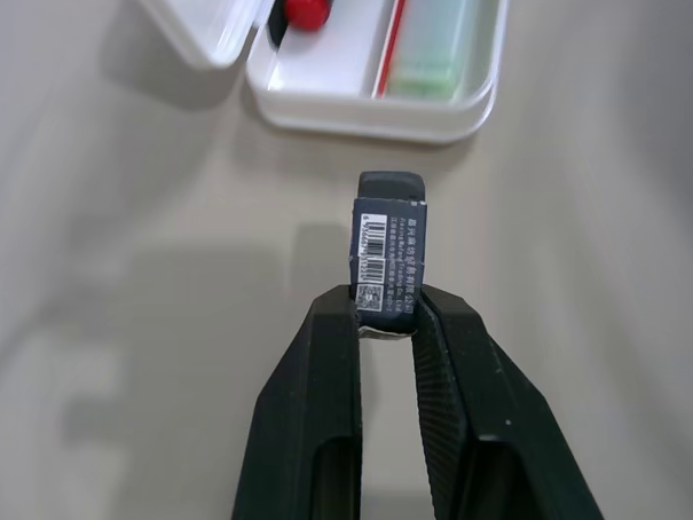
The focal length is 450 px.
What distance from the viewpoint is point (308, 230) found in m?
0.152

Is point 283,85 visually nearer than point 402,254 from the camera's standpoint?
No

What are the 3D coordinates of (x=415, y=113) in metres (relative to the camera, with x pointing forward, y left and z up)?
(0.146, -0.022, 0.047)

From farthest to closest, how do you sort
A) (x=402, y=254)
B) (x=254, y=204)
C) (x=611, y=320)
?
1. (x=254, y=204)
2. (x=611, y=320)
3. (x=402, y=254)

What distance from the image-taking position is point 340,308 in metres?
0.084

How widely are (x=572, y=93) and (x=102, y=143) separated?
176 millimetres

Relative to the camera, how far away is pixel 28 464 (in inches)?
5.45

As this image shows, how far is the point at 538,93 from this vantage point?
0.159 metres

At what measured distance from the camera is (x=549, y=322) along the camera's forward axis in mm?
128

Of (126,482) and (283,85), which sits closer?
(126,482)

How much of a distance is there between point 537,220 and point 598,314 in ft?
0.110

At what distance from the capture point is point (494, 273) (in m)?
0.137

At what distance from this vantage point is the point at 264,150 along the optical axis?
0.166 metres

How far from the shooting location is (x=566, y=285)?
0.132 metres

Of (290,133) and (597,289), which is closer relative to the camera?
(597,289)

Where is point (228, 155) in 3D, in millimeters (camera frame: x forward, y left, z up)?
(167, 43, 39)

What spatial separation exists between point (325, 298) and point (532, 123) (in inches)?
4.28

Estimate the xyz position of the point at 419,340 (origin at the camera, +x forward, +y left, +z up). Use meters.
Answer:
(0.089, -0.014, -0.016)

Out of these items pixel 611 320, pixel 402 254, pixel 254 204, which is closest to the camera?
pixel 402 254

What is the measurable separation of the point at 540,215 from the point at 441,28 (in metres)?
0.078

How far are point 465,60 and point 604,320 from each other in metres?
0.098

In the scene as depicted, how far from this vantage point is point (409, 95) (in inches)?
6.04

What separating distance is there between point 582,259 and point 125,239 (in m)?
0.151
